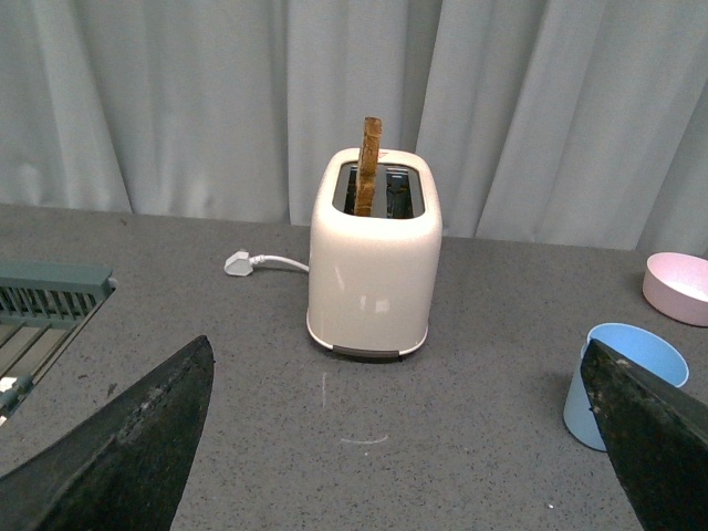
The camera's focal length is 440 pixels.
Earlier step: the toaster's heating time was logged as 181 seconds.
Depth-wise, which is further back, the spot at pixel (599,187) or the spot at pixel (528,391)? Answer in JSON.
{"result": "spot at pixel (599,187)"}
Checking: how far is the spot at pixel (493,261) from the grey-green rack located at (43,293)? I need it in metres. Answer in JSON.
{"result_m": 0.641}
What is the distance between the camera and the grey-green rack located at (43,293)? I need it in metres. Answer in JSON.
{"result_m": 0.592}
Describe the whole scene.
A cream toaster with a slice of bread sticking out of it stands on a speckled grey surface, with its white plug lying beside it. A grey-green rack is on the left, and a light blue cup and a pink container are on the right. Pale grey curtains hang behind, and two dark gripper fingers reach in from the lower edges.
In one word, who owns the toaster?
Unknown
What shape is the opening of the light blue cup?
The cup's opening is round.
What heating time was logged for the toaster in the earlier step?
The logged heating time was 181 seconds.
